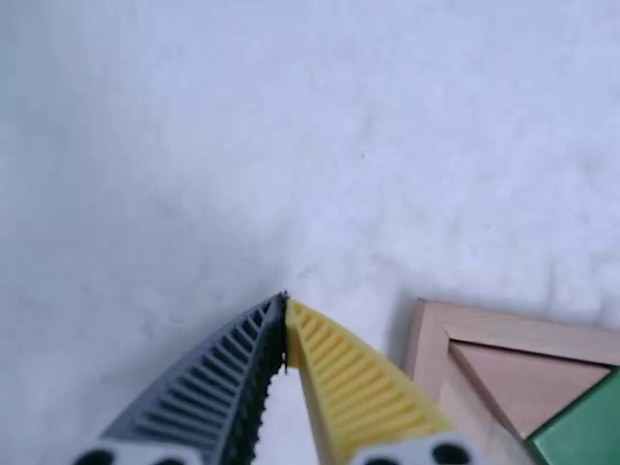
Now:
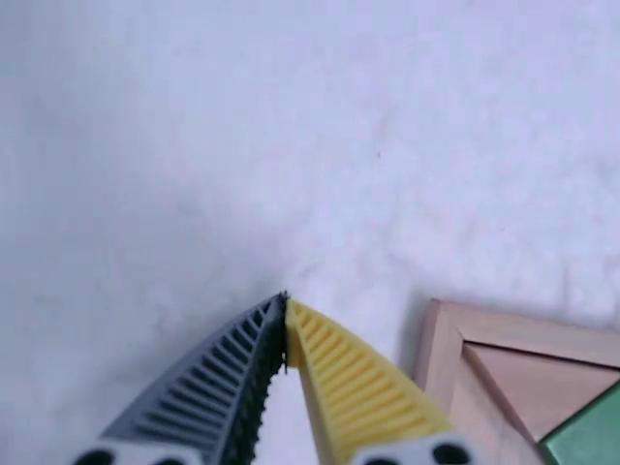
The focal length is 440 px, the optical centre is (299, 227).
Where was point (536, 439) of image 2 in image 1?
[523, 436]
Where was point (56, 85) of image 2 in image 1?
[42, 89]
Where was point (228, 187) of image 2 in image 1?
[214, 188]
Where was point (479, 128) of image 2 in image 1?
[464, 127]
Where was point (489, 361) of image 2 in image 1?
[475, 360]
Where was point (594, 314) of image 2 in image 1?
[581, 311]
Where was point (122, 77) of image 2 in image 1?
[108, 79]
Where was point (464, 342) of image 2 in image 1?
[450, 341]
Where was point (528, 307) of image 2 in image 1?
[515, 305]
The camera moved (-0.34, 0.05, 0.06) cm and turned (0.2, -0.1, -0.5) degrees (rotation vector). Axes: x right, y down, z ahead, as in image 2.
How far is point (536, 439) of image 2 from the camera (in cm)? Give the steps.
In image 1: (523, 436)
Lens distortion: small
Corrected for the turn = (523, 436) rotated by (-0.2, 0.1, 0.5) degrees = (522, 440)
Shift in x = 522 − 536 = -14 px
Pixels from centre = 522 − 299 = 223 px
Depth = (focal length × move right − pixels from centre × move ahead) / shift = (440 × (-0.34) − 223 × 0.06) / (-14) = (-149.6 − 13.38) / (-14) = -162.98 / (-14) = 11.6 cm
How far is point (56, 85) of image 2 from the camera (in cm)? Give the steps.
In image 1: (42, 89)
Lens distortion: small
Corrected for the turn = (42, 89) rotated by (-0.2, 0.1, 0.5) degrees = (45, 89)
Shift in x = 45 − 56 = -11 px
Pixels from centre = 45 − 299 = -254 px
Depth = (focal length × move right − pixels from centre × move ahead) / shift = (440 × (-0.34) − (-254) × 0.06) / (-11) = (-149.6 − (-15.24)) / (-11) = -134.36 / (-11) = 12.2 cm
